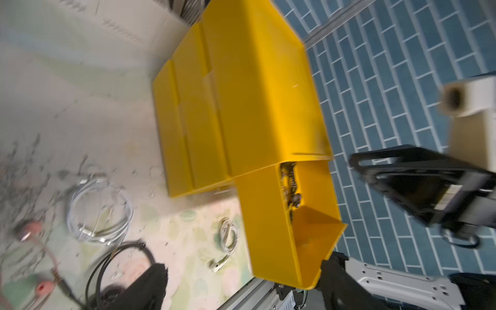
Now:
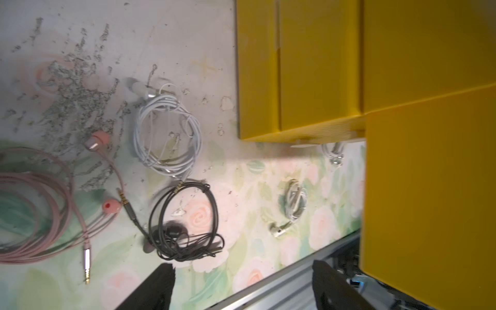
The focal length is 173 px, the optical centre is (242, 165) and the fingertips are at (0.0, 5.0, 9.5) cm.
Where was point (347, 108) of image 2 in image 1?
[223, 175]
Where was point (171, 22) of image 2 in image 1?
[98, 121]
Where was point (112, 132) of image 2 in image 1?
[44, 219]
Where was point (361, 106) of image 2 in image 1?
[230, 174]
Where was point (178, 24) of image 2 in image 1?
[105, 121]
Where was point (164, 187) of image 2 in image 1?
[100, 256]
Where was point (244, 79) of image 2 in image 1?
[167, 151]
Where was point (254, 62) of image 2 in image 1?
[172, 140]
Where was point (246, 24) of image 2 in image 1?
[163, 114]
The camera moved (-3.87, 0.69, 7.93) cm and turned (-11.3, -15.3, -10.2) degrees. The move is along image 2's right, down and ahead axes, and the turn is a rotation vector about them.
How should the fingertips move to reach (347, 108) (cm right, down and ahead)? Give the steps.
Same point in image 1: (223, 175)
Lens distortion: small
Without the rotation = (223, 175) rotated by (11.3, 15.3, 10.2) degrees = (271, 141)
Parallax in x = 271 − 347 = -76 px
Pixels from centre = 271 − 242 = 29 px
Depth = (focal length × move right − pixels from centre × move ahead) ÷ parallax = (173 × (-3.87) − 29 × 7.93) ÷ (-76) = (-669.51 − 229.97) ÷ (-76) = -899.48 ÷ (-76) = 11.8 cm
Right of the camera ≈ 7.1 cm
Down from the camera ≈ -3.7 cm
Offset = (right, down, depth) − fingertips = (7.1, -3.7, 11.8) − (0.0, 5.0, 9.5) = (7.1, -8.7, 2.3) cm
Would closing now pinch that exact spot? no
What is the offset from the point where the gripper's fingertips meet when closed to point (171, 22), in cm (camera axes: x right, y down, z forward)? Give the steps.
Same point in image 1: (98, 121)
Lens distortion: small, but non-square pixels can throw off triangulation
Depth by eye ≈ 19.1 cm
Right of the camera ≈ -7.8 cm
Down from the camera ≈ -14.8 cm
Offset = (right, down, depth) − fingertips = (-7.8, -14.8, 19.1) − (0.0, 5.0, 9.5) = (-7.8, -19.8, 9.6) cm
Would closing now pinch that exact spot? no
